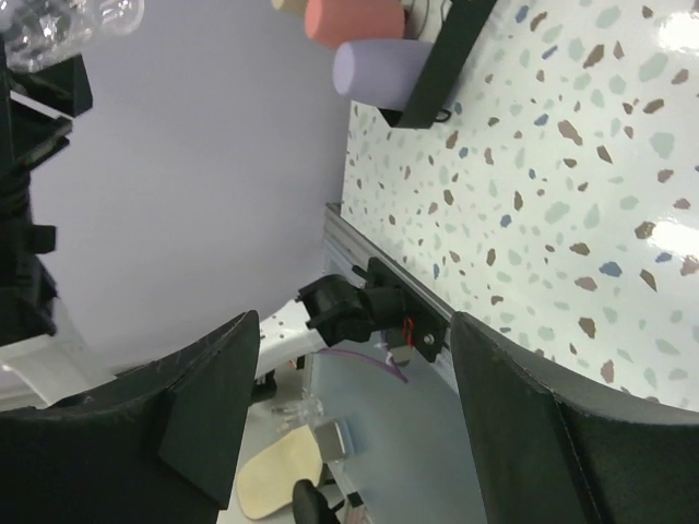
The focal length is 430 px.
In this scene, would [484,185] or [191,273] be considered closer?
[484,185]

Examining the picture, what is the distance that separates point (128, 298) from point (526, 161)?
678mm

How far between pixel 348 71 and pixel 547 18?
19.0 centimetres

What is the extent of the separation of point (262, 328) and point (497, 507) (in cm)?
47.4

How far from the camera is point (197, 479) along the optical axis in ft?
0.300

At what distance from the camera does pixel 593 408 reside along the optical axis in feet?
0.214

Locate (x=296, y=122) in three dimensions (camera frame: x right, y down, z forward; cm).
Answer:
(-10.6, -25.2, 74.1)

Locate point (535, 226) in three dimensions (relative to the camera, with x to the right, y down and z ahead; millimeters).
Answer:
(173, -41, 416)

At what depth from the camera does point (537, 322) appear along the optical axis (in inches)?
16.81

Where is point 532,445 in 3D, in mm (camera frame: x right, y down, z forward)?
(33, 33, 80)

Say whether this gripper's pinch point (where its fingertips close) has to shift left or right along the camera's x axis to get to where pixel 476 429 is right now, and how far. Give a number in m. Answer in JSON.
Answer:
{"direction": "right", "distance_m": 0.034}

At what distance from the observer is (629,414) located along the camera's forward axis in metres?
0.061

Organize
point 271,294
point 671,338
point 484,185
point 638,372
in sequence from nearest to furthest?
point 671,338
point 638,372
point 484,185
point 271,294

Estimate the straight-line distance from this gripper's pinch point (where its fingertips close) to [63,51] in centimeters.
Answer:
23.6

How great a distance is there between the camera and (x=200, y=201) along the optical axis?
0.729m

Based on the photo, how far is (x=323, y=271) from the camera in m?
0.902

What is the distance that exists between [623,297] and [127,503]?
1.238 ft

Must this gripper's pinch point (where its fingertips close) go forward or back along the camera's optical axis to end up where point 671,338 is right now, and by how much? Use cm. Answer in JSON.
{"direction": "forward", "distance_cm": 16.9}

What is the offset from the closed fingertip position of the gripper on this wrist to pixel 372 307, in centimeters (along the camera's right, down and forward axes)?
(2.2, 3.5, 43.8)

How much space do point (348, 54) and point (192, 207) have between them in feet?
1.363

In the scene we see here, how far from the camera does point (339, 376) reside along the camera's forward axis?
2.929 feet

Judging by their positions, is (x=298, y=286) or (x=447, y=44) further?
(x=298, y=286)

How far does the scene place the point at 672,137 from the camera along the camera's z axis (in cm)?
30.2

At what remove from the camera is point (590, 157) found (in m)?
0.358

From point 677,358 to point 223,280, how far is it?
0.704m

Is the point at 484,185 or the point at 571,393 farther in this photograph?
the point at 484,185

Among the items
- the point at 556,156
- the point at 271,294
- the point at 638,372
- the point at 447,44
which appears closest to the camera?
the point at 638,372
